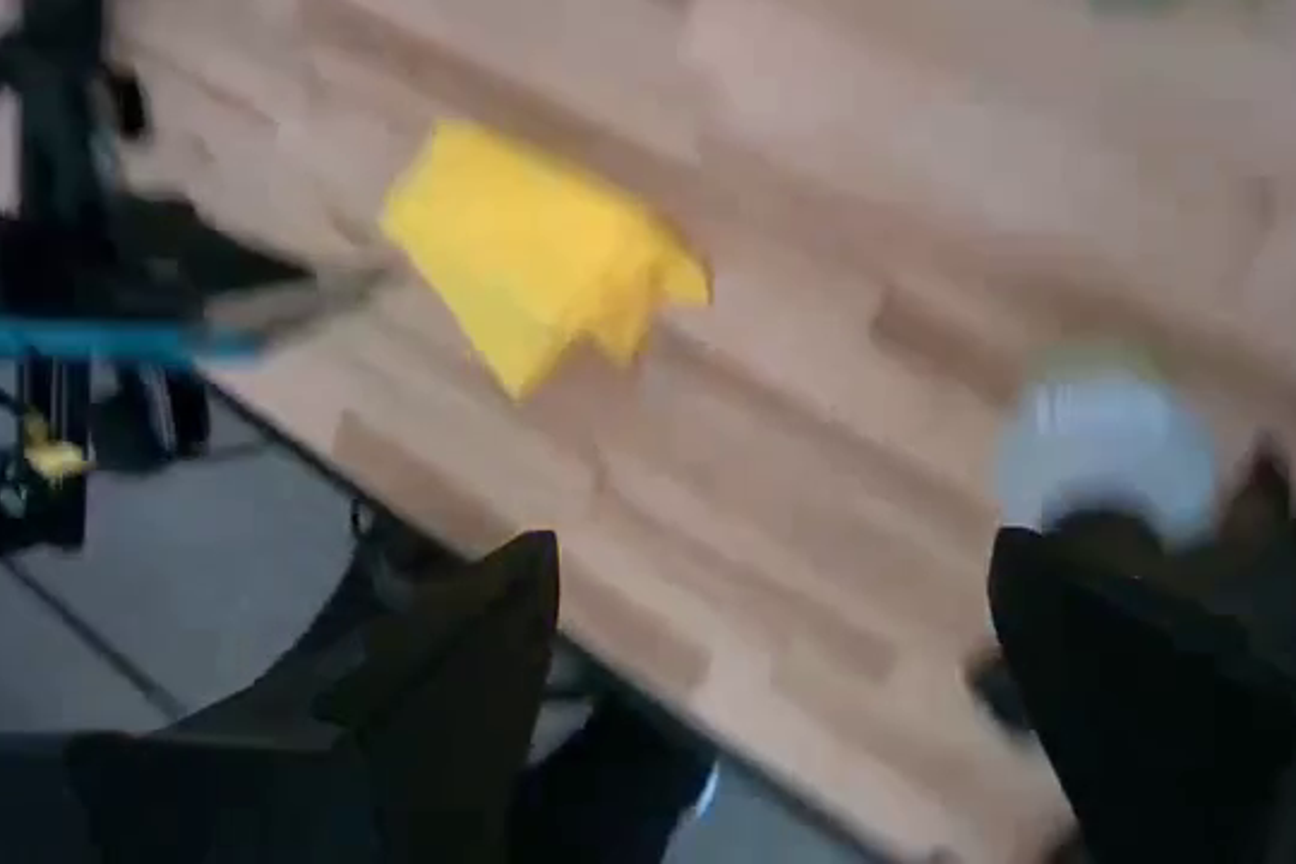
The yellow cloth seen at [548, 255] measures 18.2 centimetres across.
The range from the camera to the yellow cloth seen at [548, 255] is 44.6 centimetres.
